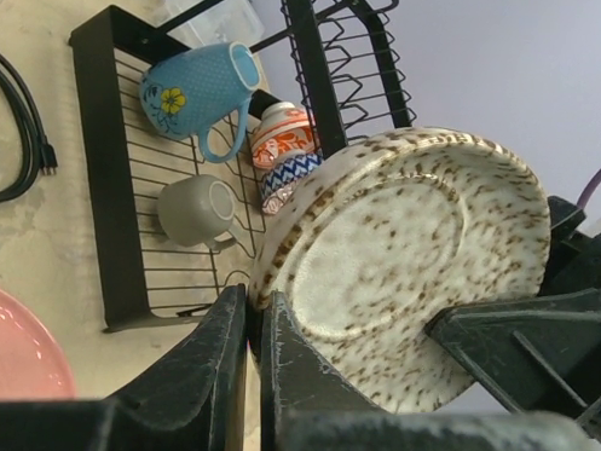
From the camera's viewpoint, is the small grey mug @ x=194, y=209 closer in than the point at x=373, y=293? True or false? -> false
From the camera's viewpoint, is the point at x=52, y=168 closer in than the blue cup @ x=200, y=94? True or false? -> true
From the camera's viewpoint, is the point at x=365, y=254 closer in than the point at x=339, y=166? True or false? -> false
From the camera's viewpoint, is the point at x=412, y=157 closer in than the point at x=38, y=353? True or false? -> true
